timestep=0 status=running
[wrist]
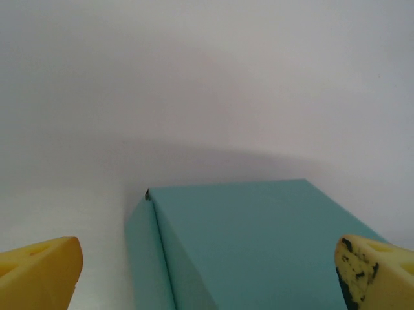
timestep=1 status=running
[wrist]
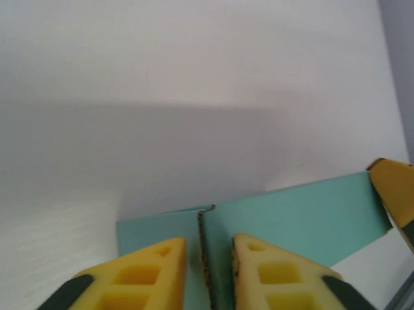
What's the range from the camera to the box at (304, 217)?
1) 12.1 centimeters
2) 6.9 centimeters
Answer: 1) 12.1 centimeters
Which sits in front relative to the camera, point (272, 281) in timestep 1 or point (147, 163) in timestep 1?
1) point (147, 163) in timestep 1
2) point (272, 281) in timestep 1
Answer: 2) point (272, 281) in timestep 1
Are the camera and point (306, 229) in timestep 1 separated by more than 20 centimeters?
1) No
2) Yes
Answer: 1) No
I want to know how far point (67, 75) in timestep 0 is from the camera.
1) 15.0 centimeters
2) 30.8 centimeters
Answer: 1) 15.0 centimeters
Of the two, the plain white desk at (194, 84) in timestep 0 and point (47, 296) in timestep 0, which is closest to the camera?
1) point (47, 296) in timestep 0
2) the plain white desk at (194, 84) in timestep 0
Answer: 1) point (47, 296) in timestep 0
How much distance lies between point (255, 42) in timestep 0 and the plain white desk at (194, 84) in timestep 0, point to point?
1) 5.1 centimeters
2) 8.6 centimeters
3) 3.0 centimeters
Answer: 2) 8.6 centimeters
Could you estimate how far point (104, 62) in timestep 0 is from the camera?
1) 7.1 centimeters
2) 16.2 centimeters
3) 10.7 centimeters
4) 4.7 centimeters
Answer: 2) 16.2 centimeters
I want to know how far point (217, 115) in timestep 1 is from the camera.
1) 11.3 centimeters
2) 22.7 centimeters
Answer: 2) 22.7 centimeters
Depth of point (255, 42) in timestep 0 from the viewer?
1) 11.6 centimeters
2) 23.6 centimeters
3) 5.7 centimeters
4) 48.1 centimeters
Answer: 2) 23.6 centimeters
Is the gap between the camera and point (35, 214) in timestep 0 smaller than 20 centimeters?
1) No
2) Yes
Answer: 2) Yes
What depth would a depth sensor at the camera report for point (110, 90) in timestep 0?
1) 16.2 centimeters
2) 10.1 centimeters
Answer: 1) 16.2 centimeters
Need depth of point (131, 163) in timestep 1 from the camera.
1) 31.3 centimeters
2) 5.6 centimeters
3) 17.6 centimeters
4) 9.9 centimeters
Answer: 3) 17.6 centimeters
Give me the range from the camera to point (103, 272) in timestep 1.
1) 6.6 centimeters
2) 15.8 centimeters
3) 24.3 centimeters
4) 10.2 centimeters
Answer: 1) 6.6 centimeters
